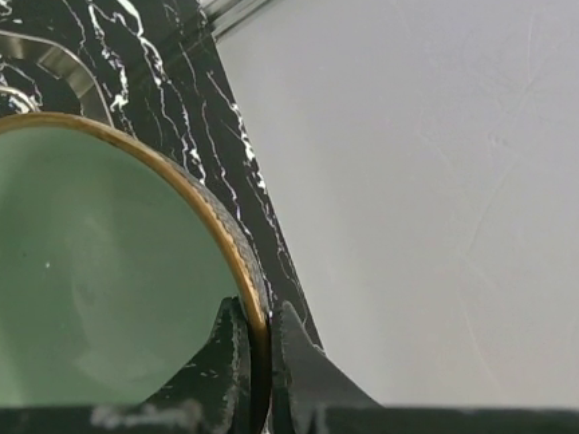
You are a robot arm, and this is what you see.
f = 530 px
**Tell me how far into the scene the point at 204,359 sits, measured from the camera.**
Approximately 96 millimeters.

**Which is closer to where the photo was taken from, the mint-green bowl @ 63,279 or the point at 342,213?**
The mint-green bowl @ 63,279.

**What's the z-distance of the point at 197,316 from the camera?**
Approximately 158 millimeters.

